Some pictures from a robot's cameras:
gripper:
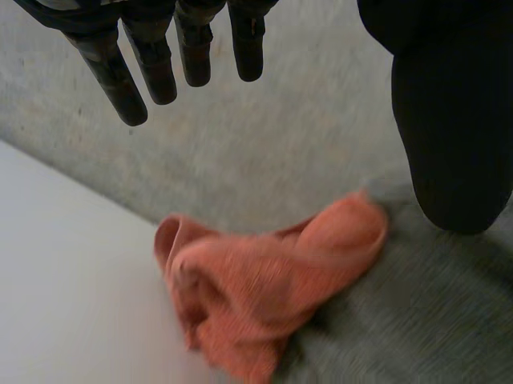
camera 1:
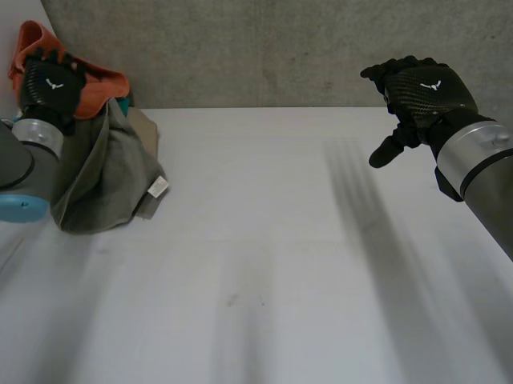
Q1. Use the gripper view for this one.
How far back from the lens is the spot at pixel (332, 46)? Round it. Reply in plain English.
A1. The depth is 50cm.

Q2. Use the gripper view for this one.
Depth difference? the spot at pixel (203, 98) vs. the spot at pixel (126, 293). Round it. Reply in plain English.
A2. The spot at pixel (203, 98) is farther by 15cm.

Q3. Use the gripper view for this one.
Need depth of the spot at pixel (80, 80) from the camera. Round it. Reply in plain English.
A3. About 52cm from the camera.

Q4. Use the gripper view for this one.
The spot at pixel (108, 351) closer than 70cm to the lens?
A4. yes

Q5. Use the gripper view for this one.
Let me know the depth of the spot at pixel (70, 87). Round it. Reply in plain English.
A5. Somewhere near 52cm.

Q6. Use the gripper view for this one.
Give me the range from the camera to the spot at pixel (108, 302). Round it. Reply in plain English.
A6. It's 34cm away.

